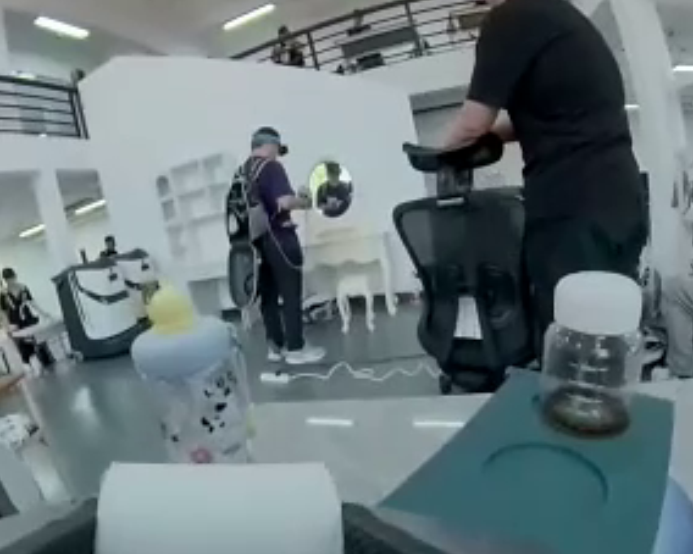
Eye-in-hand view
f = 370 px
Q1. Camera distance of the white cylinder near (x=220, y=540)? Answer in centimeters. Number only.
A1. 5.6

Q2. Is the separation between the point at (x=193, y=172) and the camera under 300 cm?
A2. No.

